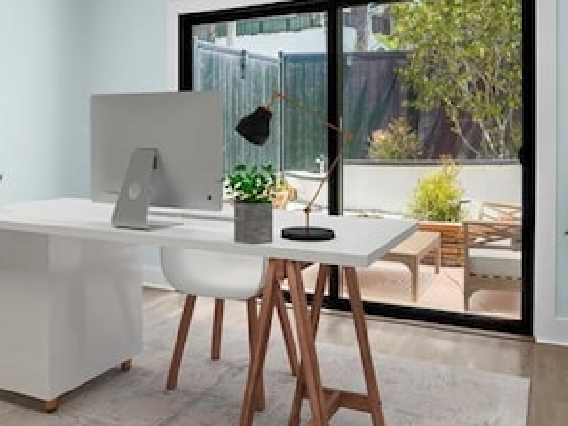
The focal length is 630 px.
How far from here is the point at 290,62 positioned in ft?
13.8

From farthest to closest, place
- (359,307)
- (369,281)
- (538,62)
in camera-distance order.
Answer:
(369,281) → (538,62) → (359,307)

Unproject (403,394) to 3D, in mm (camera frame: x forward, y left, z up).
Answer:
(2911, -492, -756)

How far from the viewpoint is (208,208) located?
2.23 m

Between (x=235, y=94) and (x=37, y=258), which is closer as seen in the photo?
(x=37, y=258)

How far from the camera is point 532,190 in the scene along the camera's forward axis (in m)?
3.70

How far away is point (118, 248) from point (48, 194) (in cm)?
196

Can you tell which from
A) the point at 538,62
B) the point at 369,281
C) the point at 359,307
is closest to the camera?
the point at 359,307

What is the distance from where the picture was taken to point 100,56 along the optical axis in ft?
15.3

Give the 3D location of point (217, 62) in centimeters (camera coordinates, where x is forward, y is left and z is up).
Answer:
(447, 48, 110)

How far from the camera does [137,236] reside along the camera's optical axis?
211 cm

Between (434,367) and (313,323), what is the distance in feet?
3.74

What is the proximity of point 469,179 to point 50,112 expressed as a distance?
9.40 ft

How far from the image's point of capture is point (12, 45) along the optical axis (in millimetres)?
3994

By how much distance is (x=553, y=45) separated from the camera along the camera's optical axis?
138 inches

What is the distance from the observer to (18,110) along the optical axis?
410 centimetres

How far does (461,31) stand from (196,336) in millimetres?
2320

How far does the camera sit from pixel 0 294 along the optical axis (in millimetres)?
2510

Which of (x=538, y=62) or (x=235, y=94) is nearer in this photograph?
(x=538, y=62)

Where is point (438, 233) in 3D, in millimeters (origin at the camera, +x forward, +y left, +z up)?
(3952, -895, -99)

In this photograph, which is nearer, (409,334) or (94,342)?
(94,342)

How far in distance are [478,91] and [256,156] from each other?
155 cm

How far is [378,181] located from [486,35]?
1.06m
